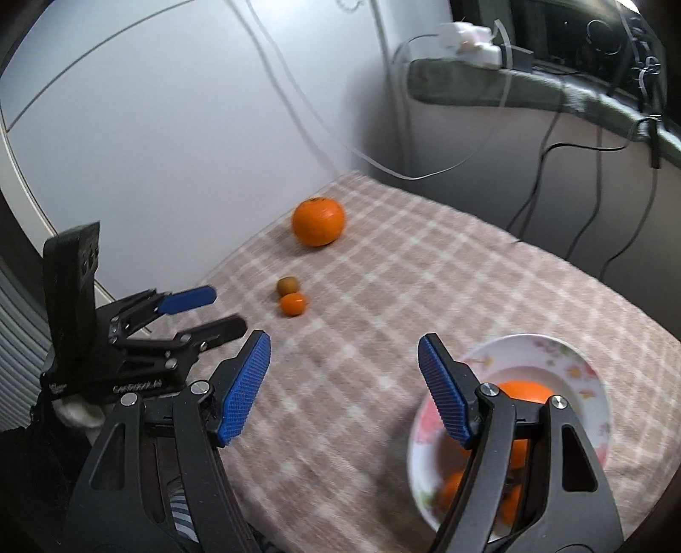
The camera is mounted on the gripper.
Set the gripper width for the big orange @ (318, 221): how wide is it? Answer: I'd say 0.069 m.
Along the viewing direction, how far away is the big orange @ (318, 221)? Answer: Around 0.325 m.
